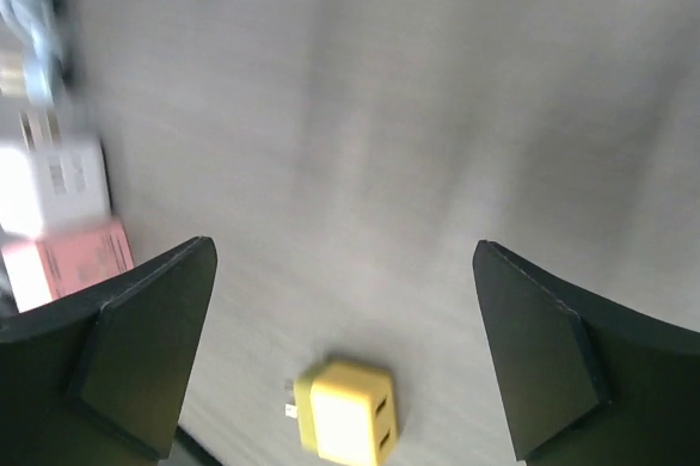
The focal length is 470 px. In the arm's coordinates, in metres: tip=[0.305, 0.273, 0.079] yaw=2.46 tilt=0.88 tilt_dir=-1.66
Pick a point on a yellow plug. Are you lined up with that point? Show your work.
Yellow plug: pixel (344, 409)
Going straight down, the gripper lands at: (429, 212)
Gap right in the image ≈ -0.029 m
Gap up in the image ≈ -0.094 m
Image right, in the arm's axes = (cos(yaw), sin(yaw)) = (cos(2.46), sin(2.46)) = (-0.777, 0.630)
Image up, in the arm's axes = (-sin(yaw), cos(yaw)) = (-0.630, -0.777)
Move = gap right × image right + gap up × image up = -0.029 × (-0.777, 0.630) + (-0.094) × (-0.630, -0.777) = (0.082, 0.055) m
Target = tip + move = (0.305, 0.273) + (0.082, 0.055) = (0.387, 0.328) m
Length of the move = √(0.082² + 0.055²) = 0.099 m
Lined up (within 0.02 m)? 0.099 ≥ 0.02, so no
